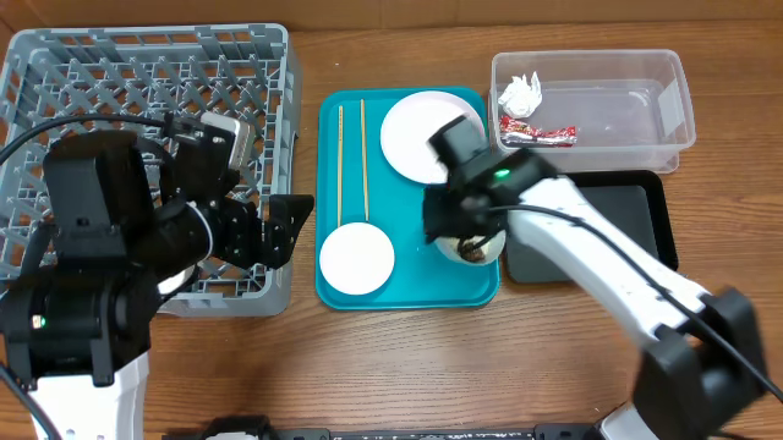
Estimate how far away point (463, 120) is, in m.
0.617
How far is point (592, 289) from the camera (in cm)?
50.6
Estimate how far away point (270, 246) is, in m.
0.504
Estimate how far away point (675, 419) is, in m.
0.438
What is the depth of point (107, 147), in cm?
38.3
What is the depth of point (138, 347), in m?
0.381
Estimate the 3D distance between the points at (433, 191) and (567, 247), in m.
0.249
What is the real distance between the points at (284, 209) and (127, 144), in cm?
13.9
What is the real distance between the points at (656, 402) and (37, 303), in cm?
45.8
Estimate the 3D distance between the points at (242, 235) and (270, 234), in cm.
2.5
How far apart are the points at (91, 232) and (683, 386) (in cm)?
44.2
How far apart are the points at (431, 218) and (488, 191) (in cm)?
14.9
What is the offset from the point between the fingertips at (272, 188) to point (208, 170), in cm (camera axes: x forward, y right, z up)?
-2.2, -6.0, 1.7
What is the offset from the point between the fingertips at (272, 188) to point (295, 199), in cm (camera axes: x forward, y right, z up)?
-6.8, 3.6, -1.4
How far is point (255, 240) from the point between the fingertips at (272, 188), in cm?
8.7
